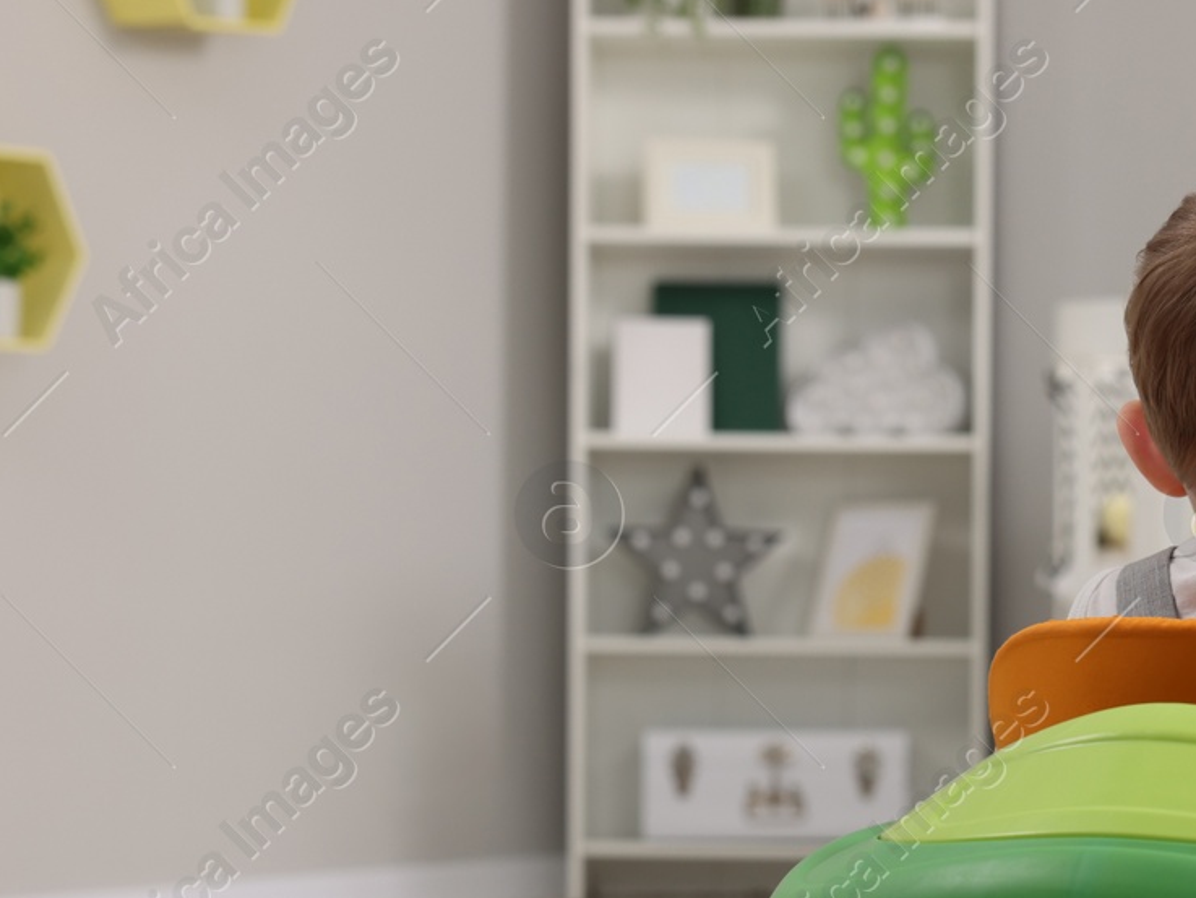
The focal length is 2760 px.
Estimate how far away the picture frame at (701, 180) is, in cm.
482.8
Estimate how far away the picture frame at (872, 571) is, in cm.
491.8
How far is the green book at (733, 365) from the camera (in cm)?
489.1
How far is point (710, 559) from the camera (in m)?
4.910
